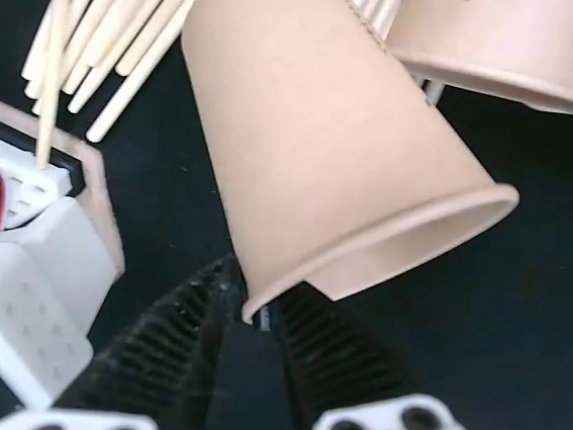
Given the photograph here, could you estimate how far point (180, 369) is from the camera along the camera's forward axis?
0.093m

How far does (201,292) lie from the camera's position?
4.55 inches

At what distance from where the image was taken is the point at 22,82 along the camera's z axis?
184 mm

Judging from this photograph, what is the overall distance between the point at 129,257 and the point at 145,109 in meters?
0.074

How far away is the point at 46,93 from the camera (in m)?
0.182

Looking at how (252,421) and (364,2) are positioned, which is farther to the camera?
(252,421)

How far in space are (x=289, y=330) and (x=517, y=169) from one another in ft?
0.522

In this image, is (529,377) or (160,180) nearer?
(160,180)

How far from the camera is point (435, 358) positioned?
0.263 metres

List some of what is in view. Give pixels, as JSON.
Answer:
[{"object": "held cup", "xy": [331, 166]}]

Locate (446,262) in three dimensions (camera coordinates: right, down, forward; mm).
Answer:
(81, 24, 235)

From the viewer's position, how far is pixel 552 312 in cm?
25.3

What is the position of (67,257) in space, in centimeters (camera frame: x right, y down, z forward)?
(-9.1, 1.8, 18.9)

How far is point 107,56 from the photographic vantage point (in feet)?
0.581

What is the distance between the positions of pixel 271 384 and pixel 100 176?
0.158 m

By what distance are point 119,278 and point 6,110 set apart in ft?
0.299

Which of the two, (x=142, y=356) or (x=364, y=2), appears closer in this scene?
(x=142, y=356)

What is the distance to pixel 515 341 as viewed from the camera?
26.1 cm
